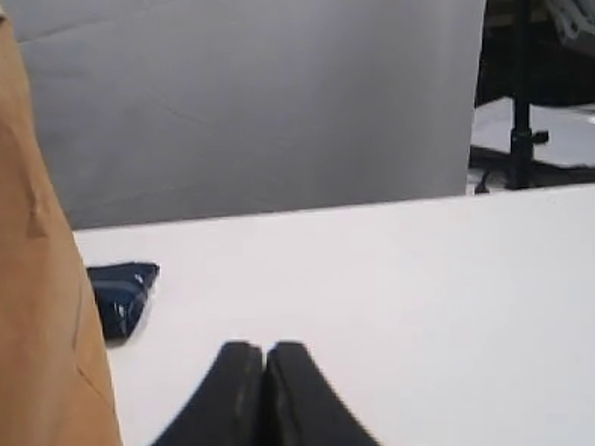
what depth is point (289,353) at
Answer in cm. 11.3 centimeters
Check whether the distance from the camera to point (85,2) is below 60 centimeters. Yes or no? no
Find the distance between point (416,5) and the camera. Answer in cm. 92.1 centimeters
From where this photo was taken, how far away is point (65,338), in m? 0.224 meters
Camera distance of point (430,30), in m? 0.930 meters
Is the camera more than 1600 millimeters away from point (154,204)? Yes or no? no
